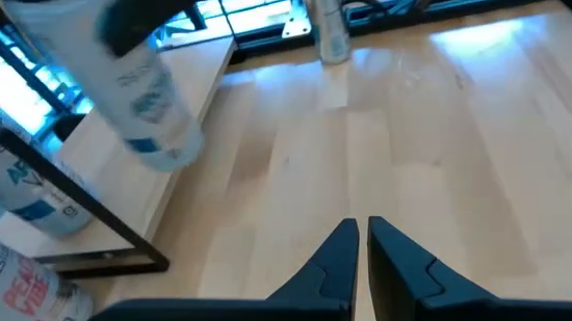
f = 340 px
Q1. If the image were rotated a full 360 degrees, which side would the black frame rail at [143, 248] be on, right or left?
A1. left

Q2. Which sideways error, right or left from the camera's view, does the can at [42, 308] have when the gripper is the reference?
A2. left

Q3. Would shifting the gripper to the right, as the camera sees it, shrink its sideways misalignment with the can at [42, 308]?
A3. no

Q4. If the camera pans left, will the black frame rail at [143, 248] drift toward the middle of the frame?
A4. yes

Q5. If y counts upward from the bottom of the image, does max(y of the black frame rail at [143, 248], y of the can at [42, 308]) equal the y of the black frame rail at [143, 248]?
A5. yes

